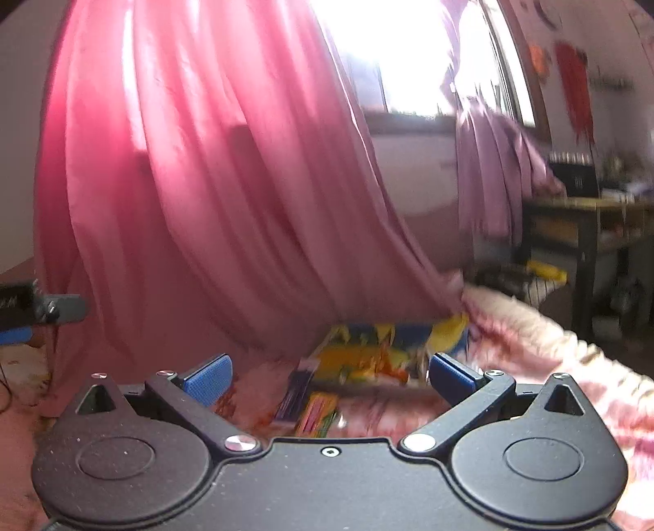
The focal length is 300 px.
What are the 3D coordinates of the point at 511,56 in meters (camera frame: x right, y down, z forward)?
(0.786, -0.983, 0.879)

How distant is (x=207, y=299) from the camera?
2.533 feet

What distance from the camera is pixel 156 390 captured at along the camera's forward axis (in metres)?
0.074

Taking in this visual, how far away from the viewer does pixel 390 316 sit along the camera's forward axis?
0.824 m

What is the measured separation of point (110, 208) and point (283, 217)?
0.454 m

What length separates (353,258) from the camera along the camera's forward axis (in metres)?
0.801

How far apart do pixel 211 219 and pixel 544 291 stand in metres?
0.836

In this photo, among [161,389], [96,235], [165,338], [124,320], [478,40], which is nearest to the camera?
[161,389]

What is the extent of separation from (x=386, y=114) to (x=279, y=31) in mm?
406

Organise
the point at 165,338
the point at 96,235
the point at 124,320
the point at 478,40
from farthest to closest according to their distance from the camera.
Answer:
the point at 478,40, the point at 165,338, the point at 124,320, the point at 96,235

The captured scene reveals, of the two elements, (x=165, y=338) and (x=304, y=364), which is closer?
(x=304, y=364)

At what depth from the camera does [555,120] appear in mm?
941

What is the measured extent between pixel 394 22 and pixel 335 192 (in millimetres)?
742

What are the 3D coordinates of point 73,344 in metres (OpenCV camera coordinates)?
(-0.623, 0.152, 0.535)

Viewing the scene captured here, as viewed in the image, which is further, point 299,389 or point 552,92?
point 552,92

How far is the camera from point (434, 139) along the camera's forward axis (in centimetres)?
86.5

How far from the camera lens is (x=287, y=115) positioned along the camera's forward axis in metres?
0.655

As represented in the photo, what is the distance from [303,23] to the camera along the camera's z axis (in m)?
0.612

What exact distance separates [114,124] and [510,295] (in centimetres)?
115.4

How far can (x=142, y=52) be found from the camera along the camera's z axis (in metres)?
0.493

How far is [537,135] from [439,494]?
1.379 metres

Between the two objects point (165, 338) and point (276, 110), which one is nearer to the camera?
point (276, 110)

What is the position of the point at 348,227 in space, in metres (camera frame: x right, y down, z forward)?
(0.046, -0.140, 0.775)
